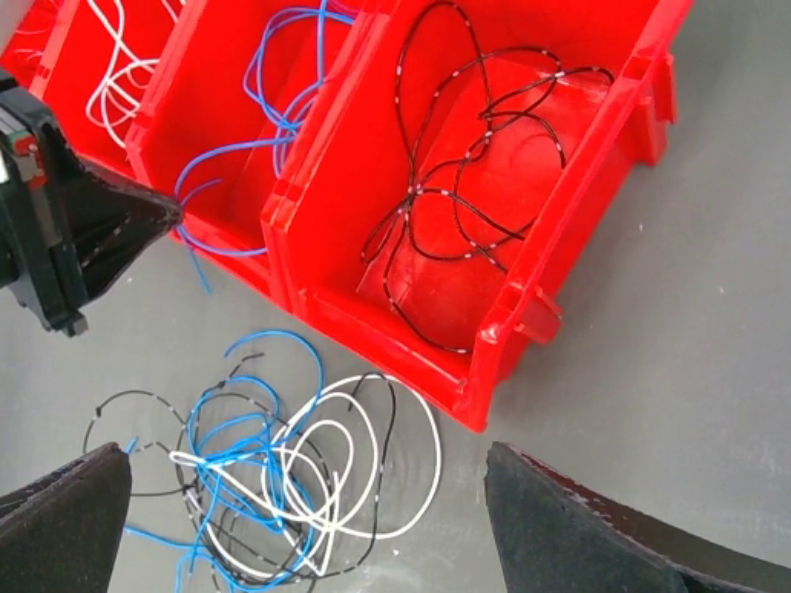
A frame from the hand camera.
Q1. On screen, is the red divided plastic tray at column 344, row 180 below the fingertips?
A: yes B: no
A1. B

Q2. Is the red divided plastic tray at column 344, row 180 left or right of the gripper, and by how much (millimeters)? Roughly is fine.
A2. 15 millimeters to the right

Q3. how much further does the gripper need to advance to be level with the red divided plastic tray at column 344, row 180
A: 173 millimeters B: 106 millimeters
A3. A

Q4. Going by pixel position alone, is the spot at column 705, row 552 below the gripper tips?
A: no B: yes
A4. B

